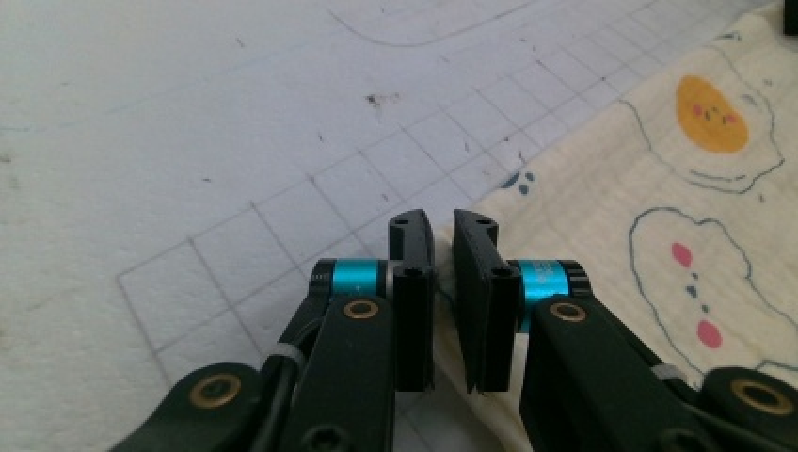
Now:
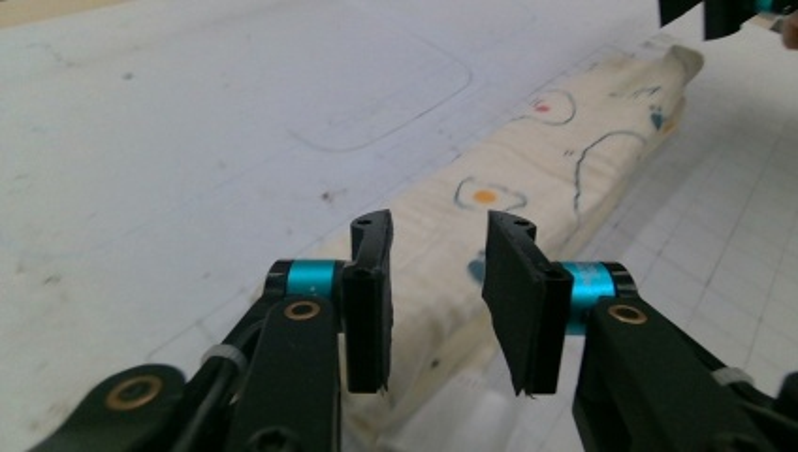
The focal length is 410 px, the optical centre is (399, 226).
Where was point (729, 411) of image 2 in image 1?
on the gripper
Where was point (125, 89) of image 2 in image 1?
out of view
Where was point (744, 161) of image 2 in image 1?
out of view
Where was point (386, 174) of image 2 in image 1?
[451, 82]
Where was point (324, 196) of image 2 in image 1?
[370, 99]
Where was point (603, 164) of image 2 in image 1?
moved
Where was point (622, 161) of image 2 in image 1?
moved
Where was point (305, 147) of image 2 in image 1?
[350, 36]
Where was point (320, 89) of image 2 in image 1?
out of view
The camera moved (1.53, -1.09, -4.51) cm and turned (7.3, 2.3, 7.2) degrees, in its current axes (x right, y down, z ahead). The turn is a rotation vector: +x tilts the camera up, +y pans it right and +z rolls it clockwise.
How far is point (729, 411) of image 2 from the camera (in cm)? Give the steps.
Match in image 1: it moves with the camera, so can't triangulate
Estimated depth ≈ 4.9 cm
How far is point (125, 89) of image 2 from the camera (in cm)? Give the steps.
Match in image 1: out of view, so can't triangulate
Estimated depth ≈ 23.7 cm
